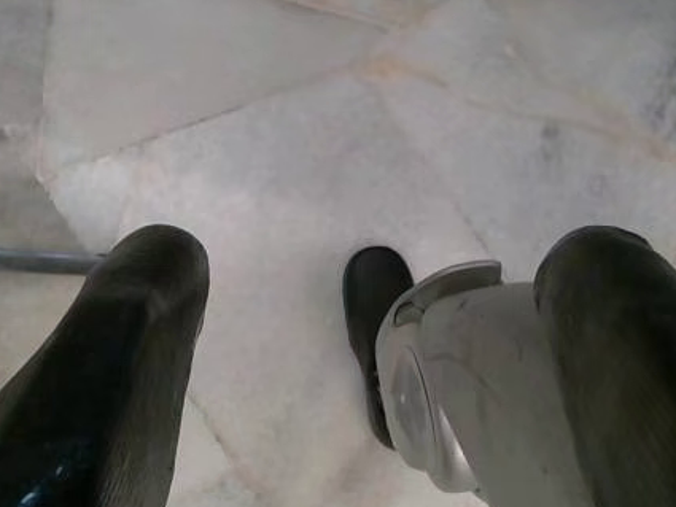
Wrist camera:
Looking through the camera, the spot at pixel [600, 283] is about 3.3in away.
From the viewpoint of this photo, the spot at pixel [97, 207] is 23.3in away.
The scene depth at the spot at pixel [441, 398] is 8.4in.
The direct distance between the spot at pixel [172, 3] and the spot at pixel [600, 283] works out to 23.5in.
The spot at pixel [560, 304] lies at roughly 3.7in from the camera.
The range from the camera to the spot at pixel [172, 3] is 23.5in.
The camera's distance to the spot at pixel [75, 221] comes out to 23.2in.
